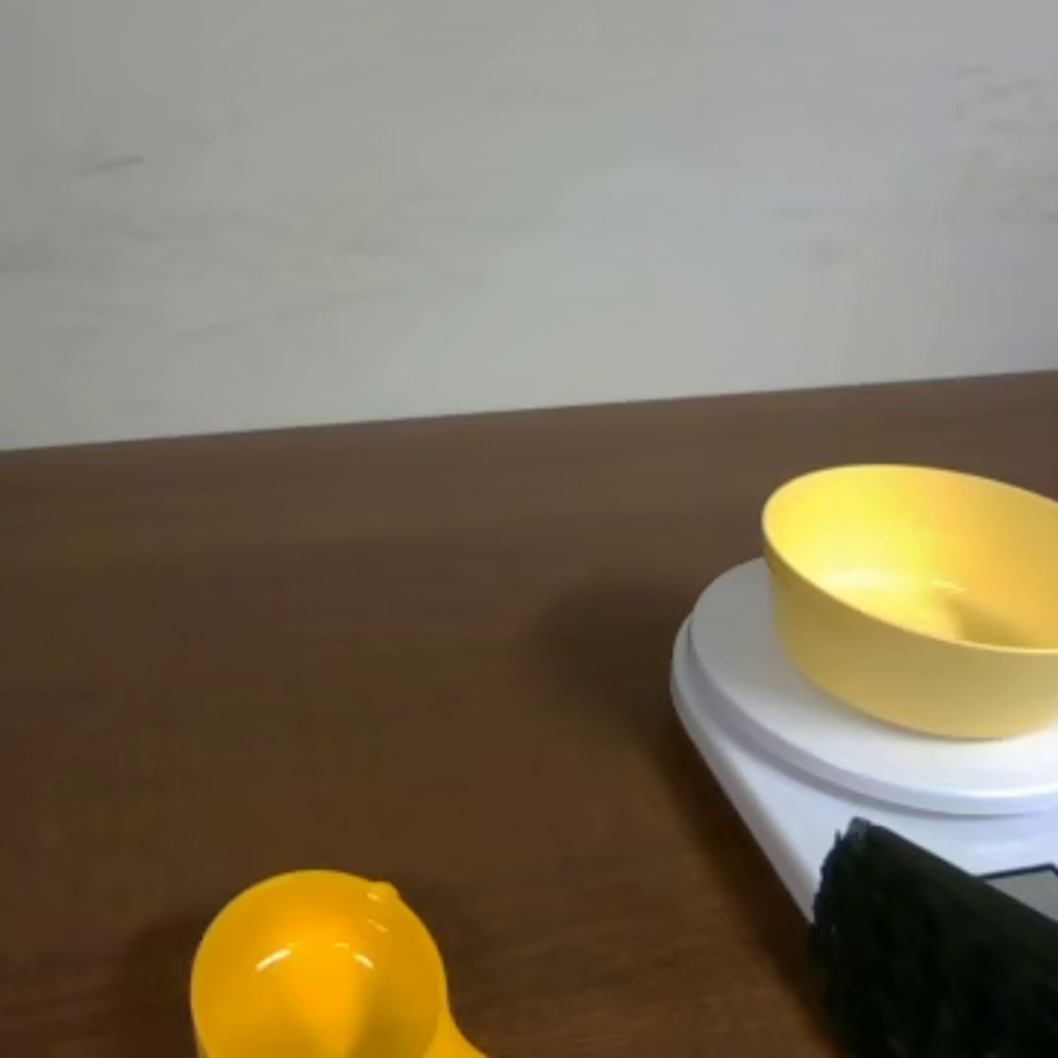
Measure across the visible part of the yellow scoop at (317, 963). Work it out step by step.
Physical size: about 6.3 cm
Opposite edges: (195, 963), (442, 963)
Apparent size = 442 - 195 = 247 px
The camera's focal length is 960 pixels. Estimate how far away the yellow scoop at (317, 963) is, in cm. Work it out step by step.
Distance from the camera = focal length * physical size / apparent size = 960 * 6.3 / 247 = 24.5 cm
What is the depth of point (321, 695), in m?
0.392
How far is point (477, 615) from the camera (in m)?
0.439
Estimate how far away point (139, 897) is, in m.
0.304
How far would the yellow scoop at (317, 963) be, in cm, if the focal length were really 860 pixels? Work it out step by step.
Distance from the camera = focal length * physical size / apparent size = 860 * 6.3 / 247 = 21.9 cm
